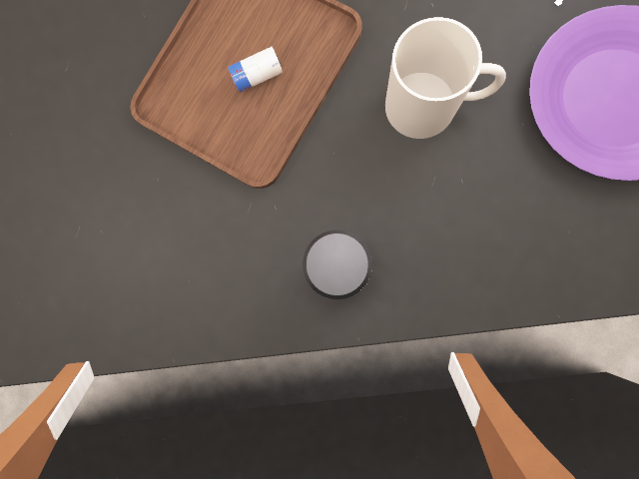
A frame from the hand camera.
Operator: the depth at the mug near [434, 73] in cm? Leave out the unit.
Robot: 51
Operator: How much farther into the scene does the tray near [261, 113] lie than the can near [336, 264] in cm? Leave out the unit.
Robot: 15
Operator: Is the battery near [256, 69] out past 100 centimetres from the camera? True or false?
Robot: False
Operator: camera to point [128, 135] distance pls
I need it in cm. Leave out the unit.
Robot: 55
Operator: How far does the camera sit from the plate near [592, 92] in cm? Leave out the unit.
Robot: 49
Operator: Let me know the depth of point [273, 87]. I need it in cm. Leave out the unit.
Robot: 53
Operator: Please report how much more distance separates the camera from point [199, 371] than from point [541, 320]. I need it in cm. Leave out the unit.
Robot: 64
